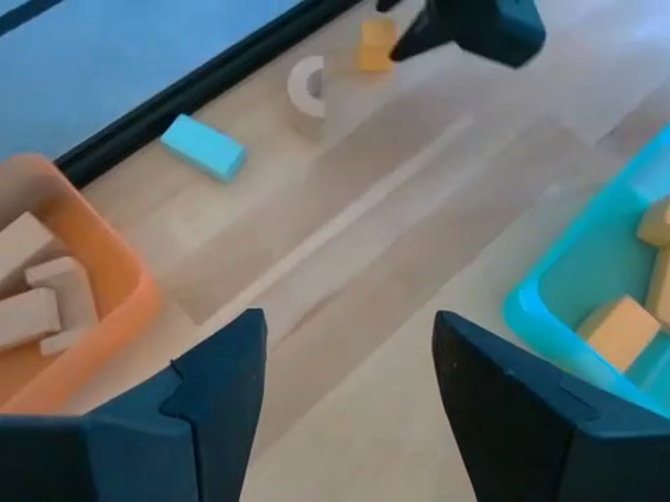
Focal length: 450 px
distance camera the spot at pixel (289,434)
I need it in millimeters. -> Roughly 296 mm.
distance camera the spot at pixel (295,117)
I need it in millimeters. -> I'd estimate 381 mm.
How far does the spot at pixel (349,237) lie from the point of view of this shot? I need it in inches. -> Approximately 13.8 in.
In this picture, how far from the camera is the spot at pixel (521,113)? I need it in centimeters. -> The camera is 40.7 cm from the spot at pixel (521,113).
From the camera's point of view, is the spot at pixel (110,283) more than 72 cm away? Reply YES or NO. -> NO.
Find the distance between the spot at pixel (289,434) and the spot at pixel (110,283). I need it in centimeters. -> Around 16.4 cm, point to point.
